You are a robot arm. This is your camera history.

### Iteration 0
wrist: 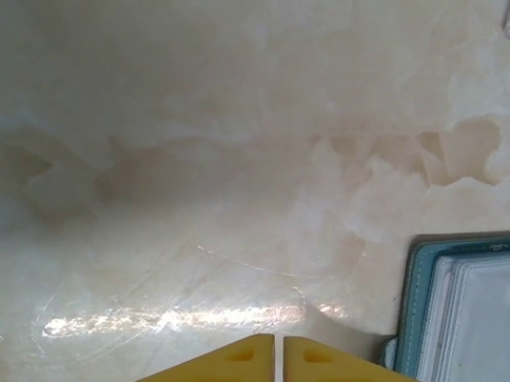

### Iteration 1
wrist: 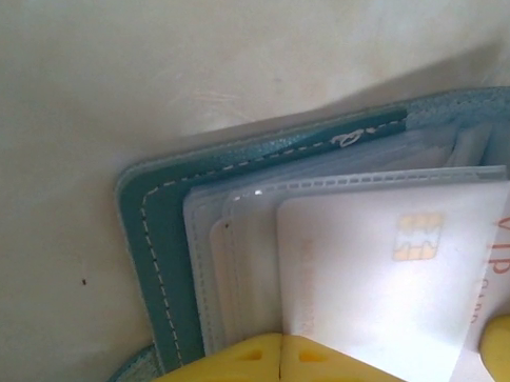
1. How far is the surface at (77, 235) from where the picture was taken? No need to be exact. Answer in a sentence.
The surface at (77, 235) sits 68 millimetres from the camera.
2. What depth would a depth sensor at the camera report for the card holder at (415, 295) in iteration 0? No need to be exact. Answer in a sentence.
The camera depth at the card holder at (415, 295) in iteration 0 is 160 millimetres.
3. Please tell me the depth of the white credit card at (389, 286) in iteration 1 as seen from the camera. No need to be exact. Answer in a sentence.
The z-distance from the camera to the white credit card at (389, 286) in iteration 1 is 83 millimetres.
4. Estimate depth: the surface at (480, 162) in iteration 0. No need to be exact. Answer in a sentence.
Relative to the camera, the surface at (480, 162) in iteration 0 sits at a depth of 161 millimetres.
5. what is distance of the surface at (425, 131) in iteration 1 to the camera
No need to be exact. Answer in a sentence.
The estimated depth of the surface at (425, 131) in iteration 1 from the camera is 84 millimetres.
